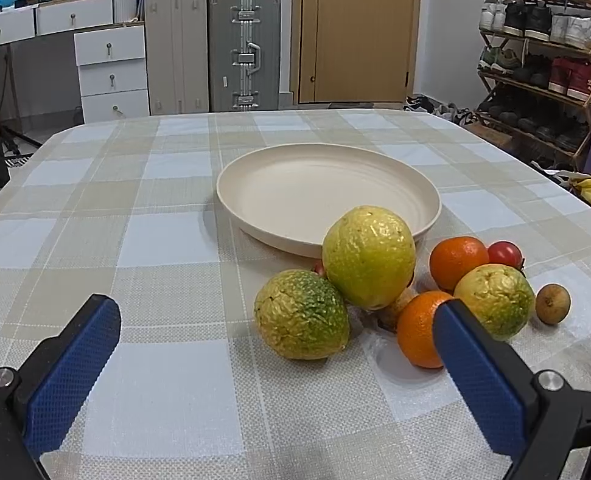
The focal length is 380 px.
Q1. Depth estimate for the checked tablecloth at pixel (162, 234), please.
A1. 375 millimeters

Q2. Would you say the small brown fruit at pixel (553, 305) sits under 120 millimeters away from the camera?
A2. no

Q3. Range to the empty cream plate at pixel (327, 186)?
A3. 473 millimeters

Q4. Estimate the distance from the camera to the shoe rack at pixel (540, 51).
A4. 1754 millimeters

